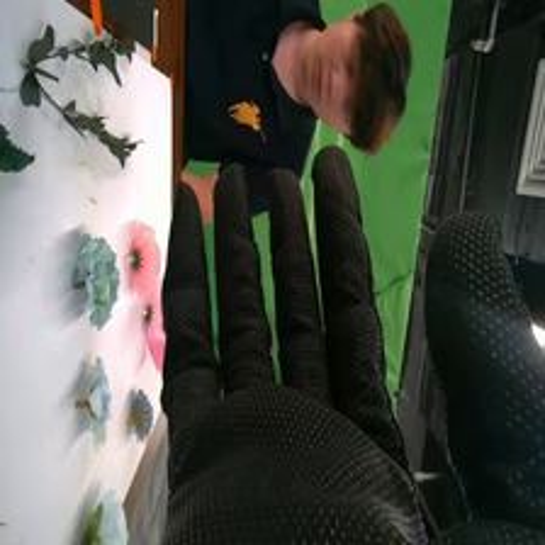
Query: From pixel (448,164), how far is pixel (521,234)?
A) 0.43 m B) 0.85 m C) 0.22 m D) 0.11 m
Result: B
Query: How far does pixel (388,263) sit from pixel (47,358)?
A) 1.55 m B) 2.81 m
Result: A
Query: Is pixel (521,234) out past 1 m from the camera?
A) No B) Yes
Result: B
Query: How far does the camera sit from pixel (504,113)?
A) 2.10 m B) 0.57 m C) 1.10 m D) 4.03 m
Result: A
Query: Find the distance between pixel (47,358) and the camera.
A) 0.11 m B) 0.20 m C) 0.06 m
Result: B
